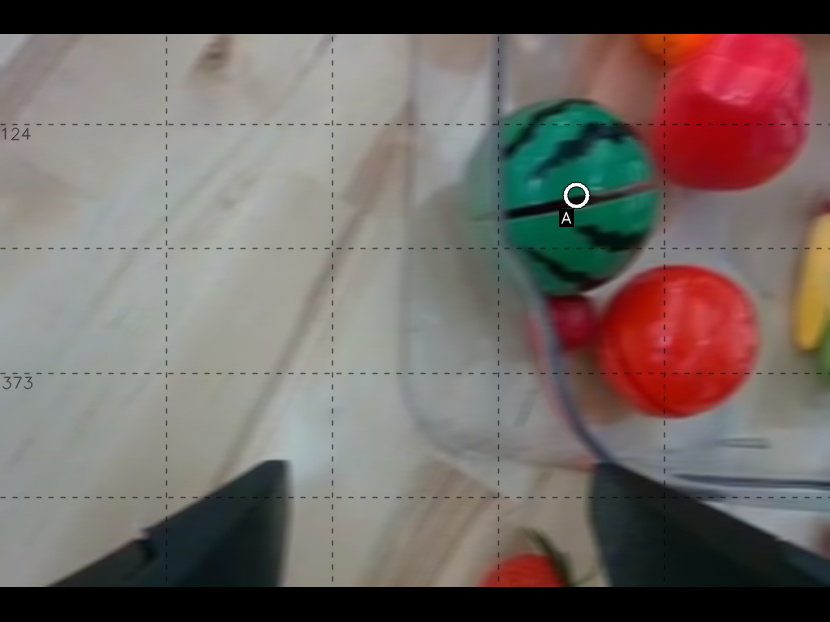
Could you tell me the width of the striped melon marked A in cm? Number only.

4.7

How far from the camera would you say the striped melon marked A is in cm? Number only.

18.2

